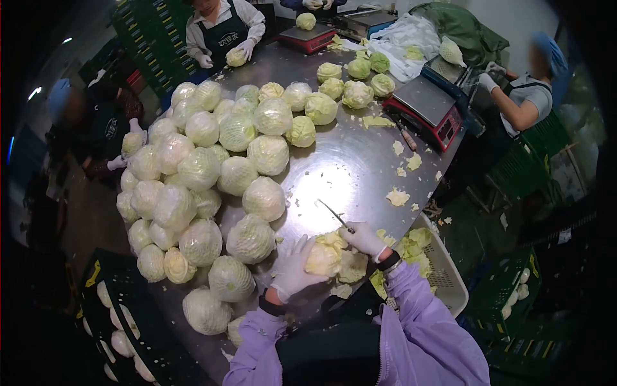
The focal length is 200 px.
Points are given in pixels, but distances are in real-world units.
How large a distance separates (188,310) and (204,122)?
1.885 feet

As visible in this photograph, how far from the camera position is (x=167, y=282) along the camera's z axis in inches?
20.81

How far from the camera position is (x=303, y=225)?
1.974ft

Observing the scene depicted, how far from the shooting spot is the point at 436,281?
0.851 meters

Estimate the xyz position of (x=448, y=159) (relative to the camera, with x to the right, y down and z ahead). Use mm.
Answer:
(577, -132, 679)

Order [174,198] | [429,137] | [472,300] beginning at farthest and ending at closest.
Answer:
[472,300]
[429,137]
[174,198]

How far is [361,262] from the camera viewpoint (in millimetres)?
517

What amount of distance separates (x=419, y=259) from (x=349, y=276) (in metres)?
0.563

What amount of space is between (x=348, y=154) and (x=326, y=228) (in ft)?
0.897

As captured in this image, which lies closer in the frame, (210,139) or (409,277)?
(409,277)

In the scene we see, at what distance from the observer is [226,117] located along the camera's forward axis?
0.601m

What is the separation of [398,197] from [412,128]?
336 millimetres

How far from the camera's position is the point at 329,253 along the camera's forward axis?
46.1cm

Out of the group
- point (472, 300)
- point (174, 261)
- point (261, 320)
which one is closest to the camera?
point (261, 320)

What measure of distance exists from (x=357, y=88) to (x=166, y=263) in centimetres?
91.2

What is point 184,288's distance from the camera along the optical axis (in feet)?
1.784

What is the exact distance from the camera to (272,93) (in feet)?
2.323

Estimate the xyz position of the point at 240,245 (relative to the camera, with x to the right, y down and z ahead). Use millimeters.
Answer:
(-178, 140, 466)

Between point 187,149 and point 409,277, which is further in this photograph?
point 187,149

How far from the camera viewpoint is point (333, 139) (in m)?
0.710

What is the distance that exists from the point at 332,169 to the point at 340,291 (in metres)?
0.392

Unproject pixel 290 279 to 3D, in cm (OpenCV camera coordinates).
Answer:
(-4.4, 19.4, 39.6)

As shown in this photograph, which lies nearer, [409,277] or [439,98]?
[409,277]
